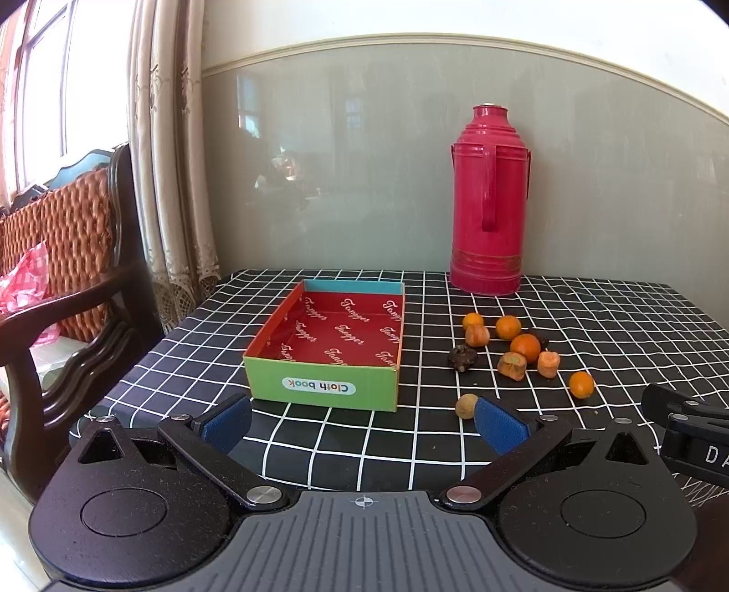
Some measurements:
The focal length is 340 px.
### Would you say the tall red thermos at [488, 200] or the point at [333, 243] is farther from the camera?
The point at [333, 243]

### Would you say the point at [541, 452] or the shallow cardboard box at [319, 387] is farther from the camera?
The shallow cardboard box at [319, 387]

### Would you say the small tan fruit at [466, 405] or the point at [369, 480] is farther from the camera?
The small tan fruit at [466, 405]

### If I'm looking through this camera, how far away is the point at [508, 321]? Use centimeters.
About 45.3 cm

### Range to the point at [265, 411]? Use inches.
About 13.5 in

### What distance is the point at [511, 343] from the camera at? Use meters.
About 0.415 m

